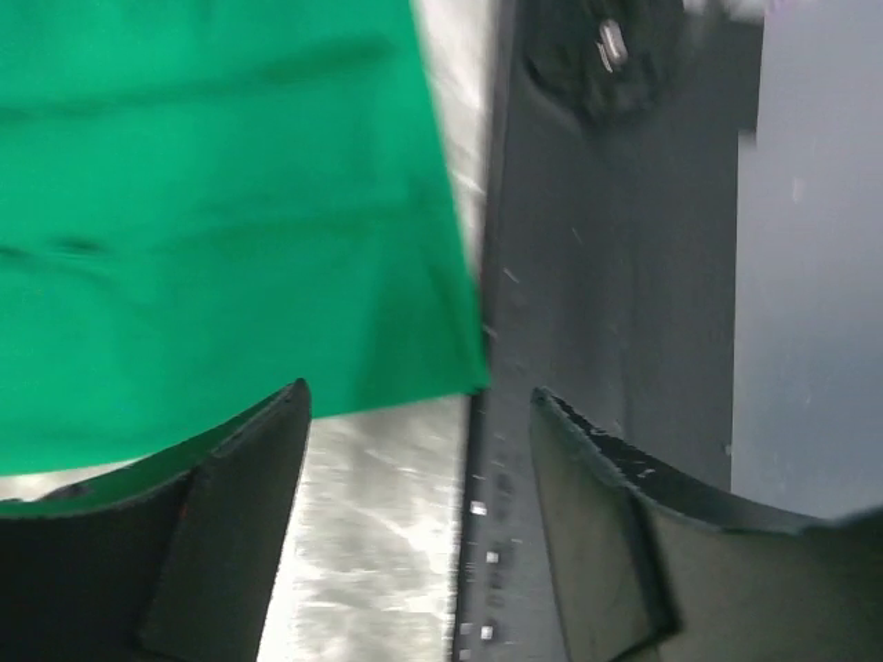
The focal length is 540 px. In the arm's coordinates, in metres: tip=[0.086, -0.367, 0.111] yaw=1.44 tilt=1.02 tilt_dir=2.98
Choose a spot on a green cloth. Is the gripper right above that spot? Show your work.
Green cloth: pixel (228, 221)
Where the gripper would land: (415, 402)
Error right in the image ≈ -0.084 m
Error up in the image ≈ 0.078 m
Image right, in the arm's axes = (cos(yaw), sin(yaw)) = (cos(1.44), sin(1.44)) = (0.130, 0.991)
Image up, in the arm's axes = (-sin(yaw), cos(yaw)) = (-0.991, 0.130)
Move = error right × image right + error up × image up = -0.084 × (0.130, 0.991) + 0.078 × (-0.991, 0.130) = (-0.088, -0.073) m
Target = tip + move = (0.086, -0.367) + (-0.088, -0.073) = (-0.002, -0.440) m
Distance to move = √((-0.088)² + (-0.073)²) = 0.114 m
Lined up (within 0.02 m)? 0.114 ≥ 0.02, so no
